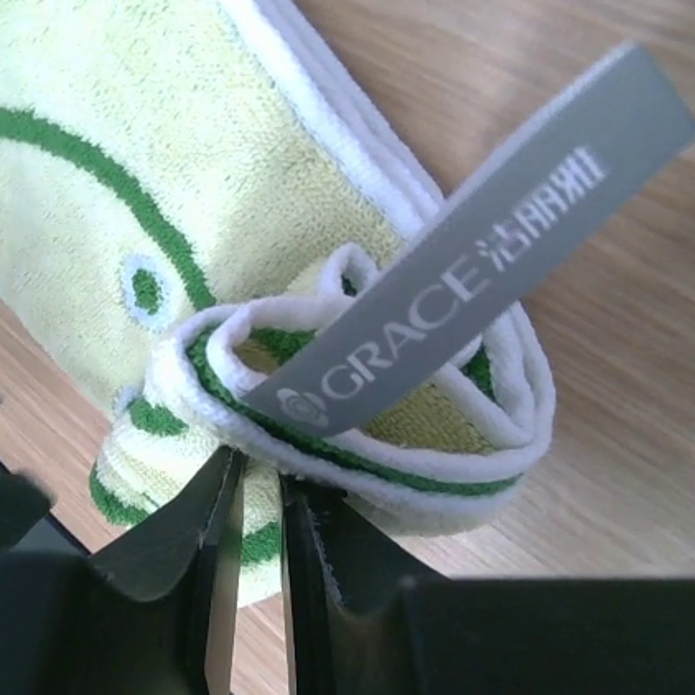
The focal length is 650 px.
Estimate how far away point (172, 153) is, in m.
0.130
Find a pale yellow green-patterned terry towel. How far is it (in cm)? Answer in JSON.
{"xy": [167, 177], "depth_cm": 13.3}
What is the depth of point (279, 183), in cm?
11.8
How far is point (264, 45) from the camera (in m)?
0.111
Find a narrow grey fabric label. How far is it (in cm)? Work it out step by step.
Pixel: (336, 392)
Edge pixels: (291, 425), (666, 79)
Size in pixels = √((666 - 291)² + (425 - 79)²) = 510 px
Physical size ≈ 7.0 cm
Depth = focal length × physical size / size in pixels = 650 × 7.0 / 510 = 8.9 cm
